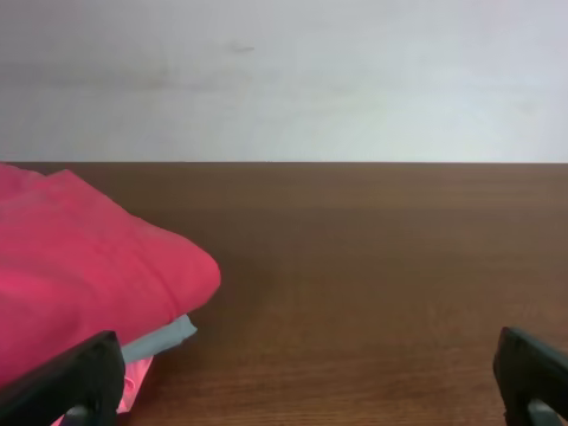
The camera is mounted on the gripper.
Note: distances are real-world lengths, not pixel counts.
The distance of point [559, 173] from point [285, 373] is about 58.1 cm.
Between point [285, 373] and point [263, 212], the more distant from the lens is point [263, 212].
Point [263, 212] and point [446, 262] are 22.4 cm apart.
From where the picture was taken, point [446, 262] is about 39.8 cm away.
